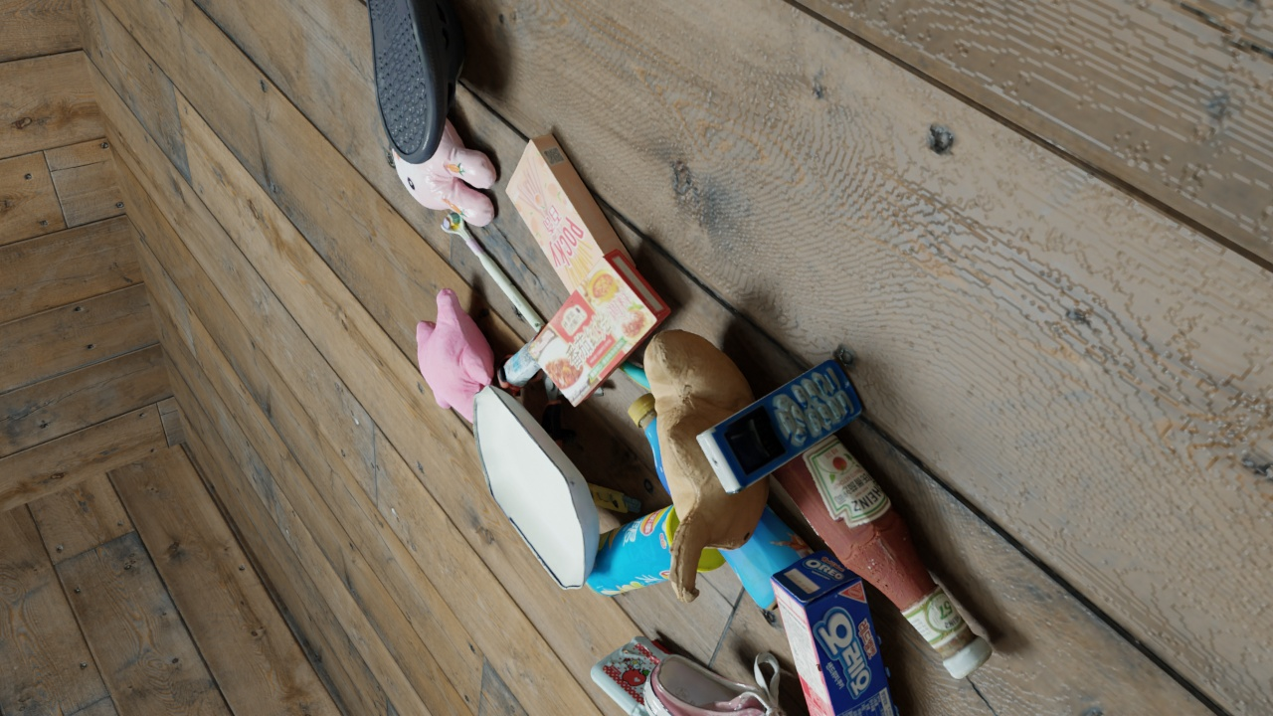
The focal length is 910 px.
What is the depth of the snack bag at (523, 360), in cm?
99.9
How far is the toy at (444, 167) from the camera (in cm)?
99.8
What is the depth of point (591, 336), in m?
0.826
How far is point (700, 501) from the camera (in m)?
0.659
